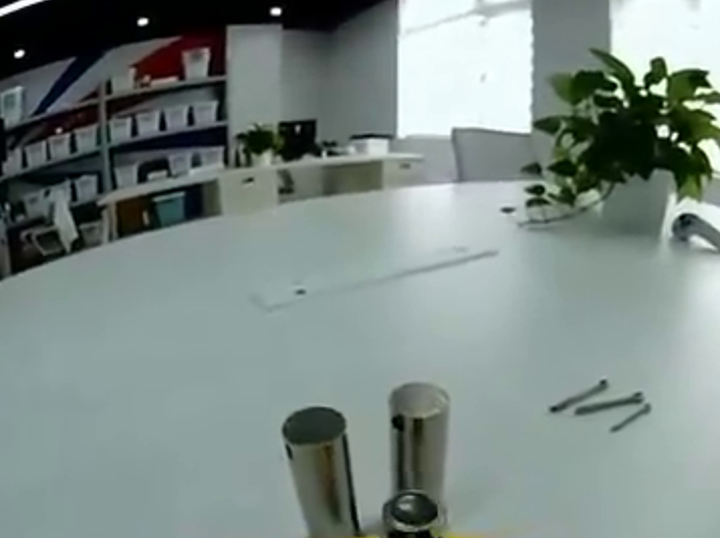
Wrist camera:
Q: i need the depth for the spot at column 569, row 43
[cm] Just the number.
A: 239.1
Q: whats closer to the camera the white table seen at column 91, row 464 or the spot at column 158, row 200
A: white table seen at column 91, row 464
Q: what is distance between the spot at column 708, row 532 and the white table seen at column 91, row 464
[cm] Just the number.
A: 31.8
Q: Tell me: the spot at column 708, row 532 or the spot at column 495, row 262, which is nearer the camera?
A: spot at column 708, row 532
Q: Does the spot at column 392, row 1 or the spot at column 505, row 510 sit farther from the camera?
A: spot at column 392, row 1
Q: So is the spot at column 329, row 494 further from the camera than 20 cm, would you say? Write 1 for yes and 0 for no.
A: 0
